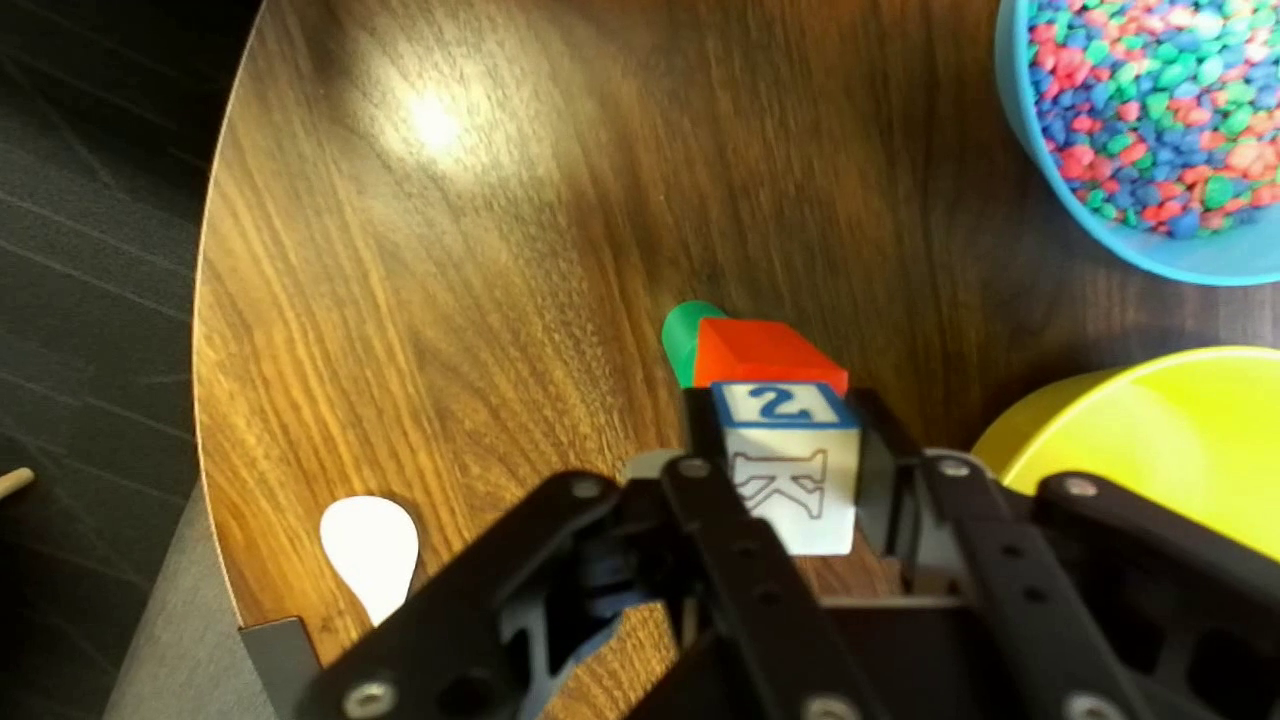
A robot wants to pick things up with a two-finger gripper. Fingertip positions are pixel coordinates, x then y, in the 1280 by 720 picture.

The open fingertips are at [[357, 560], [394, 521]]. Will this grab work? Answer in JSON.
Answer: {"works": false, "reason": "too_narrow"}

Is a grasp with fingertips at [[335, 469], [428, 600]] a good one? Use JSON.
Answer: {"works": true}

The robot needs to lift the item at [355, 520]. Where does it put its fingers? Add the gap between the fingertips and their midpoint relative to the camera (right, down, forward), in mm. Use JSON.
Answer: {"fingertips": [[318, 575], [439, 504]], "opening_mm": 61, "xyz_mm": [-114, 75, 312]}

